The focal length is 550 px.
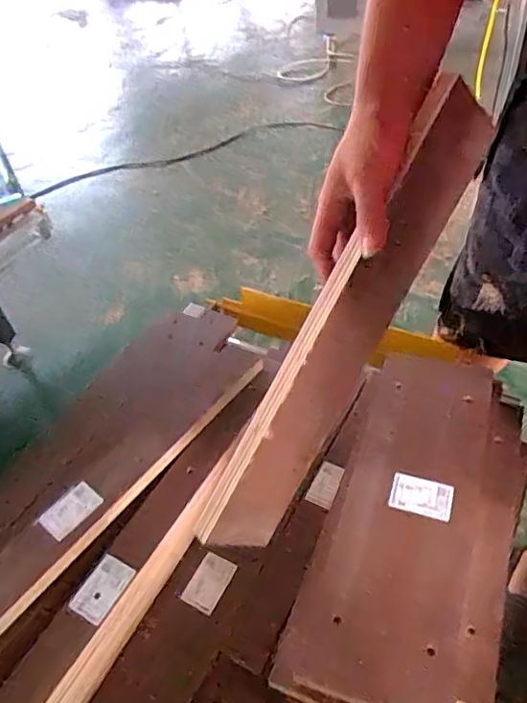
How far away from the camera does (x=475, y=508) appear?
592 mm

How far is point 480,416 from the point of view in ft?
2.127

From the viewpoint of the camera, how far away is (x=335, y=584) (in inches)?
20.91

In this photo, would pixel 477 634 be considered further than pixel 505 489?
No

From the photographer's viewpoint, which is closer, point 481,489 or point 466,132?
point 466,132

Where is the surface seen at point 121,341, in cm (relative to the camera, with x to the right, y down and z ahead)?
(-46.3, -3.3, 177.7)

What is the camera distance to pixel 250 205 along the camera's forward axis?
1.975 m

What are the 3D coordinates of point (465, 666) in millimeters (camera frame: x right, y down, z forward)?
(179, 279, 483)

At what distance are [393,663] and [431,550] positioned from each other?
11.7 centimetres

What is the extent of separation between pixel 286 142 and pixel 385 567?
6.006 ft

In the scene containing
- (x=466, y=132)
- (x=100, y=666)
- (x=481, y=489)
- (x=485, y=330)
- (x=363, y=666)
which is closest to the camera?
(x=466, y=132)

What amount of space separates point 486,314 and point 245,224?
126.6 centimetres

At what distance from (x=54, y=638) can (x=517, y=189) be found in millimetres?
665

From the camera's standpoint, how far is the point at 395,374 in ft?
2.254

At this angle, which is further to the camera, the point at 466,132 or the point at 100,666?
the point at 100,666

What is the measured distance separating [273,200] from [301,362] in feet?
5.318

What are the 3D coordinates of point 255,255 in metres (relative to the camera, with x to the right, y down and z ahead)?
(-0.025, -0.301, 1.708)

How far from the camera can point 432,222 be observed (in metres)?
0.444

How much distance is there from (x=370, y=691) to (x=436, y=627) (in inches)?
3.32

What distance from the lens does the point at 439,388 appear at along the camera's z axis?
2.181 feet

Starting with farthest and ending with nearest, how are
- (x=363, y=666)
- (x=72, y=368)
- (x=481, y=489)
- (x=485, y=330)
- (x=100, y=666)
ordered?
1. (x=72, y=368)
2. (x=485, y=330)
3. (x=481, y=489)
4. (x=100, y=666)
5. (x=363, y=666)

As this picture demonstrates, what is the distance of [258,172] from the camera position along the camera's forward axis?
2.055 m

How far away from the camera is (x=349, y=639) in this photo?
19.68 inches
